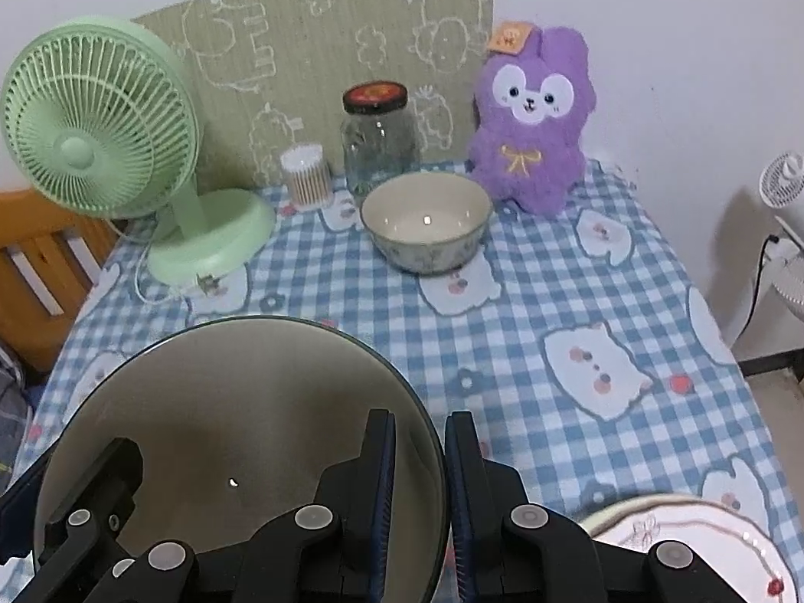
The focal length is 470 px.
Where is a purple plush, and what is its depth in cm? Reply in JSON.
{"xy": [532, 97], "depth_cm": 46.0}
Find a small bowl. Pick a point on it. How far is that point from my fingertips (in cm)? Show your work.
Where the fingertips would meet: at (420, 436), depth ≈ 12.9 cm
Small bowl: at (426, 221), depth ≈ 48.1 cm
Ahead = object depth - fingertip depth = 48.1 - 12.9 = 35.2 cm
Right of the fingertips ≈ 0.9 cm
Down from the fingertips ≈ -12.4 cm
Distance = √(ahead² + right² + down²) = √(35.2² + 0.9² + (-12.4)²) = 37.3 cm
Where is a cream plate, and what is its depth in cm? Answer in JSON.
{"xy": [745, 557], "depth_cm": 21.1}
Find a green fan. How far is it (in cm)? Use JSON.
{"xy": [102, 128], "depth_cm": 30.2}
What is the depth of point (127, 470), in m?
0.125
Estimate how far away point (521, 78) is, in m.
0.460
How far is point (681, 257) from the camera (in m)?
0.767
